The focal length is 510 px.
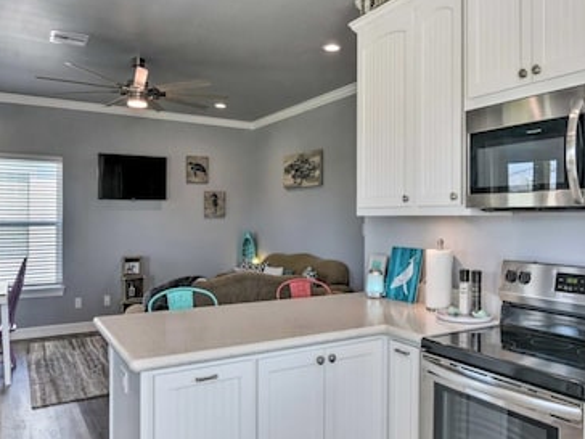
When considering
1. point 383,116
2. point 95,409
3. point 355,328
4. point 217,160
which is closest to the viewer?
point 355,328

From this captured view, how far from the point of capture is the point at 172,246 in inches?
276

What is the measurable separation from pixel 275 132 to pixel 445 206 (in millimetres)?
4956

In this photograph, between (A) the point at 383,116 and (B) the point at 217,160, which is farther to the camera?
(B) the point at 217,160

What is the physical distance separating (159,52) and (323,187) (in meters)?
2.45

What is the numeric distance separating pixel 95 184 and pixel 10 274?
1.40m

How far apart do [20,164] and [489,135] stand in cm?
564

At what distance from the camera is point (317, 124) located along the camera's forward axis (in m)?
6.21

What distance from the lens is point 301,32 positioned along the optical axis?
156 inches

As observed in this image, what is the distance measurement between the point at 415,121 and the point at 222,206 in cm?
514

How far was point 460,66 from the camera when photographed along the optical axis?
2260 mm

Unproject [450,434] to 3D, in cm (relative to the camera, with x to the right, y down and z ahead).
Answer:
(60, 81, 189)

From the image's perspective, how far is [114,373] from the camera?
207cm

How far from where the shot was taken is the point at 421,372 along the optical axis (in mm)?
2001

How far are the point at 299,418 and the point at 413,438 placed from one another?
49cm

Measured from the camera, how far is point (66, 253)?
20.8ft

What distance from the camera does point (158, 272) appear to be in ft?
22.6

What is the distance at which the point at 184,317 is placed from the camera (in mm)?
2381

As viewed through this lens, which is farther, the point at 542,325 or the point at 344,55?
the point at 344,55

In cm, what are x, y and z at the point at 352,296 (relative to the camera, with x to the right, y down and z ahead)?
(36, 46, 302)

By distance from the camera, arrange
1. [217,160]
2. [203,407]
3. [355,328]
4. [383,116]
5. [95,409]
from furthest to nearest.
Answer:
[217,160] > [95,409] > [383,116] > [355,328] > [203,407]

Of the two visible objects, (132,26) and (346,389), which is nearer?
(346,389)

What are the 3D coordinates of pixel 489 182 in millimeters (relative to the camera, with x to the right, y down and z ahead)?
(822, -153, 2094)
